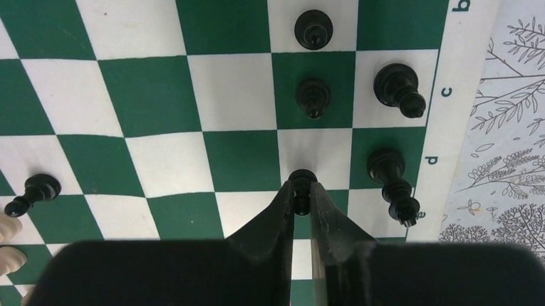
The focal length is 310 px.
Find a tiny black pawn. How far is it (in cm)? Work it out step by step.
Position in the image: (313, 28)
Opposite edges: (300, 43), (327, 16)
Size in the image = sqrt((327 - 300)**2 + (43 - 16)**2) = 38 px
True size ~ 1.5 cm
Distance = focal length * true size / size in the image = 310 * 1.5 / 38 = 12.2 cm
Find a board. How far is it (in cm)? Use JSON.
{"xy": [156, 65], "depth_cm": 13.5}
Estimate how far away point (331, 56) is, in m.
0.134
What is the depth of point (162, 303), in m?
0.030
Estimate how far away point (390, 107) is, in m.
0.146
